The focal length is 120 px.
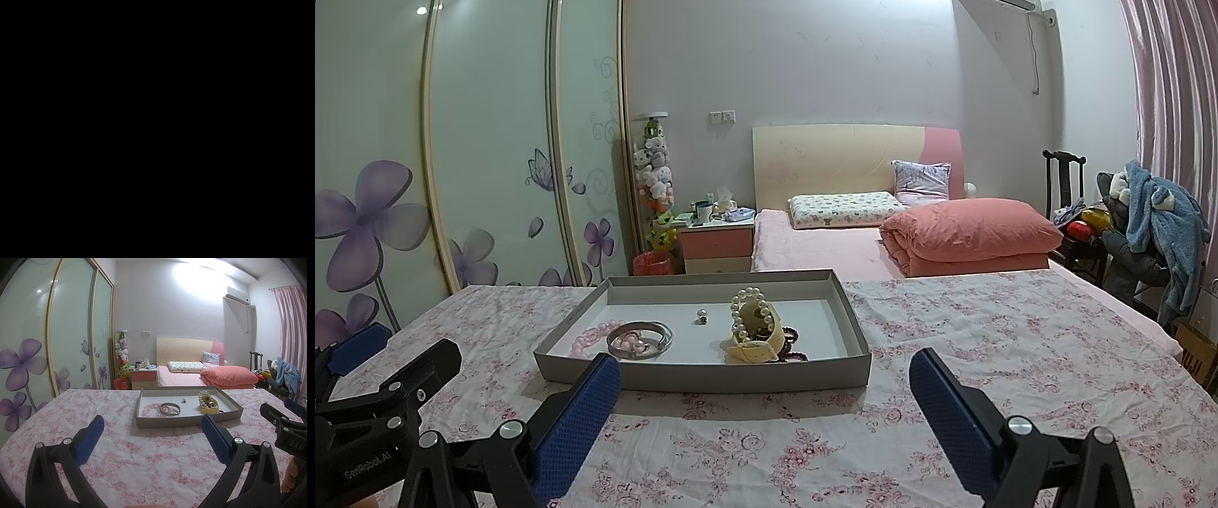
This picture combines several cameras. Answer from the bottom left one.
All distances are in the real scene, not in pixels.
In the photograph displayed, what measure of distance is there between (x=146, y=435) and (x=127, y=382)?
1841 mm

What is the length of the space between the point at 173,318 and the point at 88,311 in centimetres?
156.1

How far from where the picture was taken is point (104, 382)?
6.167 ft

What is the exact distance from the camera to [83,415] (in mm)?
322

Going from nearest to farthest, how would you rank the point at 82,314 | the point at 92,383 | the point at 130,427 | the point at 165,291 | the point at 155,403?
the point at 130,427 < the point at 155,403 < the point at 82,314 < the point at 92,383 < the point at 165,291

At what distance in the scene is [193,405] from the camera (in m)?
0.39

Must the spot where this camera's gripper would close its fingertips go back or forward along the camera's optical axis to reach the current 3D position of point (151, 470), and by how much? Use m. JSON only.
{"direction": "forward", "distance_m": 0.040}

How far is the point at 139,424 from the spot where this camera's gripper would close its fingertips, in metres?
0.17

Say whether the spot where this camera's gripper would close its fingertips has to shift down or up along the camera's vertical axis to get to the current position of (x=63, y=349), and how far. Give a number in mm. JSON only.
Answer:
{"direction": "up", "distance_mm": 356}

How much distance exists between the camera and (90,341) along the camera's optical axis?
4.360 ft

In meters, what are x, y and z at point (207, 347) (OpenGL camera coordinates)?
(1.122, 0.731, -2.152)

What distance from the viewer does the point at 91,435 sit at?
0.248 feet

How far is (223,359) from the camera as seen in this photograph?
220.3cm

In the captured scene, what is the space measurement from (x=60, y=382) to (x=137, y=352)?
5.357 feet

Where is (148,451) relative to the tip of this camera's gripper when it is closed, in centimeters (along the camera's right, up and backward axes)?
(-0.9, -10.5, -8.3)

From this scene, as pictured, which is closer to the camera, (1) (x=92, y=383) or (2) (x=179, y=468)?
(2) (x=179, y=468)

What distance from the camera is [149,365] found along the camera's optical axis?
7.148 ft

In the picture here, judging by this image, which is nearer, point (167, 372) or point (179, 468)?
point (179, 468)

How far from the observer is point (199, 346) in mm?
2152

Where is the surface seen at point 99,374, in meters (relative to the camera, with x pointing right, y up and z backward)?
(-0.819, 0.138, -1.653)

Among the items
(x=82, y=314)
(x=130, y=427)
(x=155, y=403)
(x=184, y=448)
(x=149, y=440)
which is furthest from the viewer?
(x=82, y=314)

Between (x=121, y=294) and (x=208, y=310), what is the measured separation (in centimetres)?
185.9

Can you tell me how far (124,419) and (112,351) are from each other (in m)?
2.19

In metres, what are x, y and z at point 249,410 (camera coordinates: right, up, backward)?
(0.360, -0.100, -0.322)

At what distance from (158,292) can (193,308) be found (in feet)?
2.56

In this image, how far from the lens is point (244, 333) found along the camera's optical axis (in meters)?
2.08

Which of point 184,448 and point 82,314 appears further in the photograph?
point 82,314
